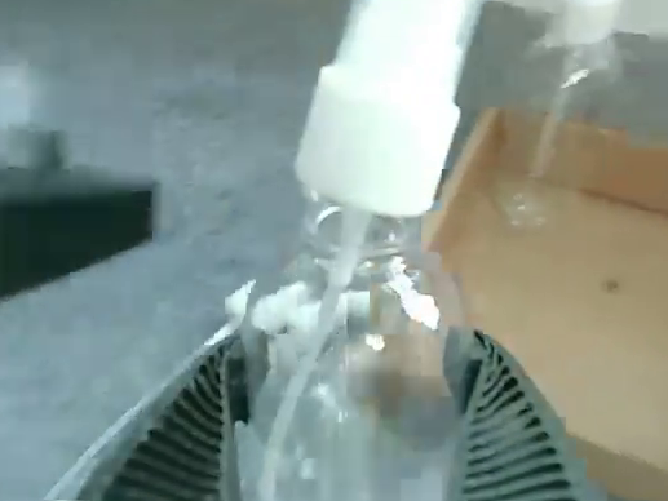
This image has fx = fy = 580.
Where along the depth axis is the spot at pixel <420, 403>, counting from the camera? 100 mm
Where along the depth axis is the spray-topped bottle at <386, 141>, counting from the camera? 80 mm
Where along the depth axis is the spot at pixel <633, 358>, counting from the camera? 241 mm
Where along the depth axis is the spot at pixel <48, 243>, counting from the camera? 142 mm
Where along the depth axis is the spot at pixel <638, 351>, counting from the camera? 243 mm
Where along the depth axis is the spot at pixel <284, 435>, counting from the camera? 104 mm
